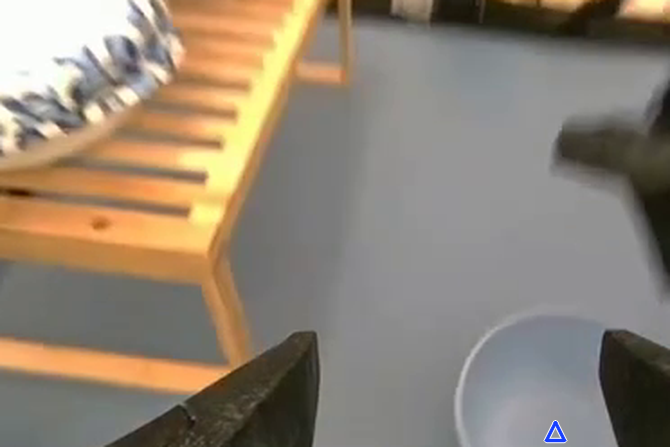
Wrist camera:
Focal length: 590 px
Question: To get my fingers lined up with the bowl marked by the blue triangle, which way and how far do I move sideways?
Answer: Maybe 0.091 meters to the right.

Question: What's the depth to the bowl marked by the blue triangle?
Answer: 0.407 meters from the camera.

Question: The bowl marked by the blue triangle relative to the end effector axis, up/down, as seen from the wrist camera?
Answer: I'd say 0.199 meters down.

